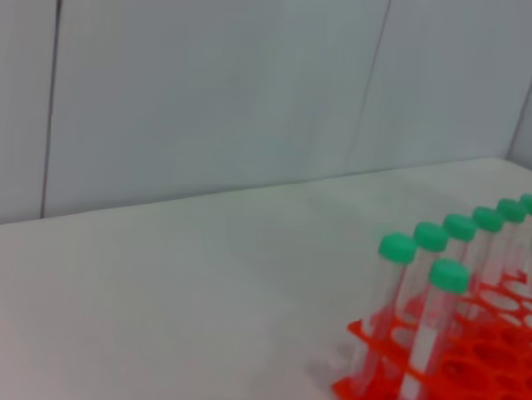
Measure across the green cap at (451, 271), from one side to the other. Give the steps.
True size ≈ 1.7 cm
Opposite edges: (445, 289), (455, 261)
Apparent size = √((455 - 445)² + (289 - 261)²) = 30 px
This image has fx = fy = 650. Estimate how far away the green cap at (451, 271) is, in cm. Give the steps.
Distance from the camera = focal length · true size / apparent size = 650 · 1.7 / 30 = 36.8 cm
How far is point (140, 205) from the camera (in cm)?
63.5
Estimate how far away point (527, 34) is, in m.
0.949
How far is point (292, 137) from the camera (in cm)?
73.9
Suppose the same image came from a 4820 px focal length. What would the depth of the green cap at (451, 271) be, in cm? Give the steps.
Distance from the camera = focal length · true size / apparent size = 4820 · 1.7 / 30 = 273.1 cm
